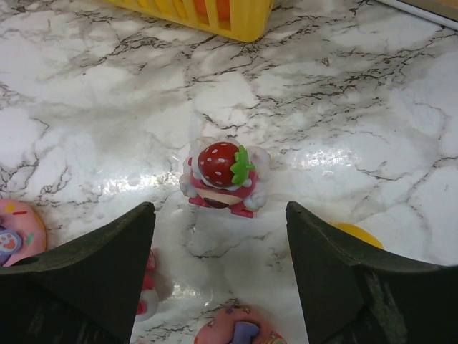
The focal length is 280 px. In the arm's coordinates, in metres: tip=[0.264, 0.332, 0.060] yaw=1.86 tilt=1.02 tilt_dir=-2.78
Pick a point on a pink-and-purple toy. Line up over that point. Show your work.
Pink-and-purple toy: pixel (240, 331)
Going straight down, the gripper lands at: (222, 210)
Error right in the picture ≈ 0.007 m
Error up in the picture ≈ -0.070 m
Picture right, in the arm's axes = (cos(yaw), sin(yaw)) = (cos(1.86), sin(1.86)) = (-0.285, 0.958)
Picture up, in the arm's axes = (-sin(yaw), cos(yaw)) = (-0.958, -0.285)
Move = error right · picture right + error up · picture up = 0.007 · (-0.285, 0.958) + (-0.070) · (-0.958, -0.285) = (0.065, 0.027) m
Goal = tip + move = (0.264, 0.332) + (0.065, 0.027) = (0.329, 0.359) m
Distance to move = √(0.065² + 0.027²) = 0.070 m
Lined up already (within 0.02 m)? 0.070 ≥ 0.02, so no
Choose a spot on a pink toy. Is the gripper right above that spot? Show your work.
Pink toy: pixel (15, 233)
Going straight down, the gripper lands at: (222, 210)
Error right in the picture ≈ -0.134 m
Error up in the picture ≈ -0.013 m
Picture right, in the arm's axes = (cos(yaw), sin(yaw)) = (cos(1.86), sin(1.86)) = (-0.285, 0.958)
Picture up, in the arm's axes = (-sin(yaw), cos(yaw)) = (-0.958, -0.285)
Move = error right · picture right + error up · picture up = -0.134 · (-0.285, 0.958) + (-0.013) · (-0.958, -0.285) = (0.051, -0.125) m
Goal = tip + move = (0.264, 0.332) + (0.051, -0.125) = (0.315, 0.207) m
Distance to move = √(0.051² + (-0.125)²) = 0.135 m
Lined up (within 0.02 m)? 0.135 ≥ 0.02, so no
